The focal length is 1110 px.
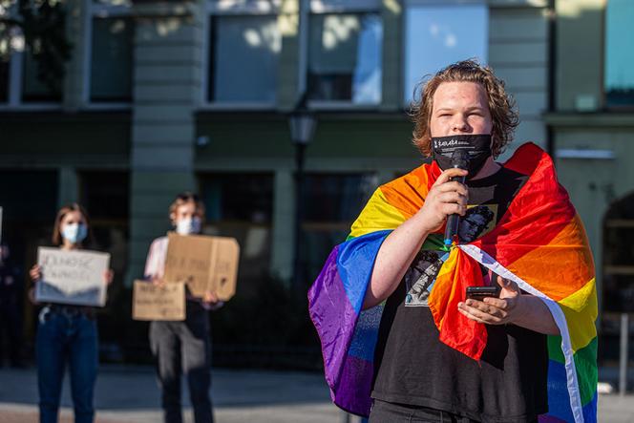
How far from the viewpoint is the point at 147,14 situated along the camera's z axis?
66.5 ft

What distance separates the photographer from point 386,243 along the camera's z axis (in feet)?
10.9

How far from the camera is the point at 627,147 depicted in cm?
1819

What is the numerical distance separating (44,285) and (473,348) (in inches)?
219

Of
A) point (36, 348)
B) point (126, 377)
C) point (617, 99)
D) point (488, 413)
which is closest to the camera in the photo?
point (488, 413)

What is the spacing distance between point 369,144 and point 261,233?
2.58 m

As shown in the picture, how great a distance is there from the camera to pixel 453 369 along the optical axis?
3334 mm

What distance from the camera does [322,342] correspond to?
3592 mm

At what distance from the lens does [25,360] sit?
57.9 feet

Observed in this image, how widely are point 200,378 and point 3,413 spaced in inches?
133

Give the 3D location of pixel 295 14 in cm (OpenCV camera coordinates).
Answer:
(-38, -351, 1973)

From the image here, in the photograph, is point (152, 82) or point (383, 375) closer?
point (383, 375)

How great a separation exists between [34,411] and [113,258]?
9.93 m

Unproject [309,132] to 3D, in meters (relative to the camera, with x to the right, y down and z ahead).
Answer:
(-0.11, -1.20, 16.69)

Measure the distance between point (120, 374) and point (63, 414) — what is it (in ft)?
17.4

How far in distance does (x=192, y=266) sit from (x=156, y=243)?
44cm

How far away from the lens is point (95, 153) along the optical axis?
20.9 metres

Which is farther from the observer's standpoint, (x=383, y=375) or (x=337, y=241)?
(x=337, y=241)

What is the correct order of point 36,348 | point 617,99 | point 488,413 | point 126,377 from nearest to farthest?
1. point 488,413
2. point 36,348
3. point 126,377
4. point 617,99

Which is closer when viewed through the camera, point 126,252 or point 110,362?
point 110,362

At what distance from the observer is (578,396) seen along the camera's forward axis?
11.4 feet

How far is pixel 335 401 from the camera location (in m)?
3.65

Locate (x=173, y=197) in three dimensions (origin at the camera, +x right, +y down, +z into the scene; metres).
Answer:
(-2.64, -0.26, 20.33)
